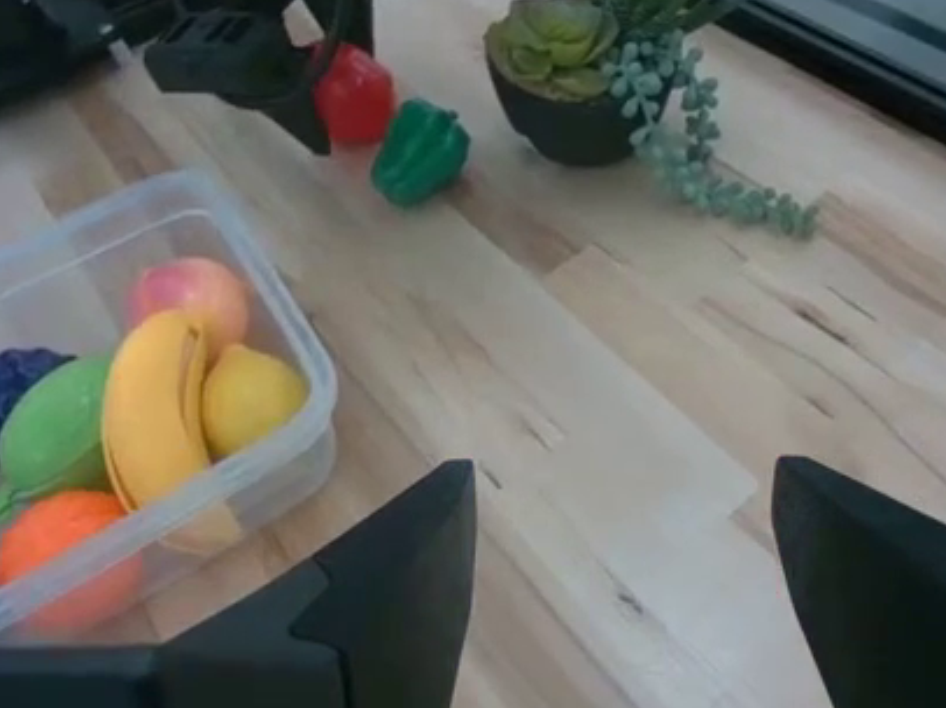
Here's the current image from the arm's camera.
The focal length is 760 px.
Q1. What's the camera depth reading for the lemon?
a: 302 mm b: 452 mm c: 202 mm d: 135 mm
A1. a

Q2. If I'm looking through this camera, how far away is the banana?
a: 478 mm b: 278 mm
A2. b

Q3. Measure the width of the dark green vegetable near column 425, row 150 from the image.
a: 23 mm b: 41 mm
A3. b

